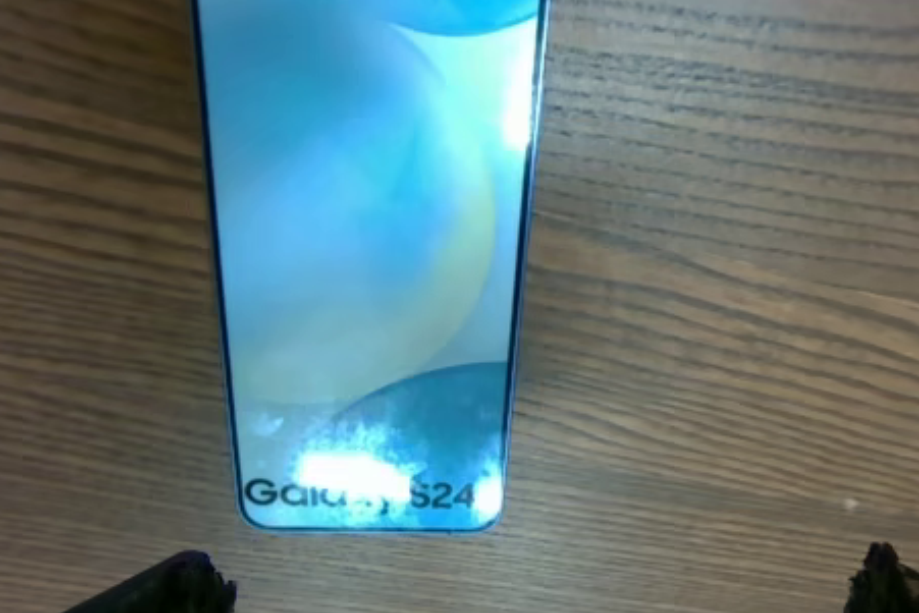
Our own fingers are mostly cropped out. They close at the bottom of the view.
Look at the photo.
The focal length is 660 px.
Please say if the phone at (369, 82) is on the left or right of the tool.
For the phone at (369, 82), it's left.
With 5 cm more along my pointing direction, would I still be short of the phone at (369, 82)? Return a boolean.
True
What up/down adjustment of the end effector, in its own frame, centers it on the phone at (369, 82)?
The gripper should go 6.2 cm up.
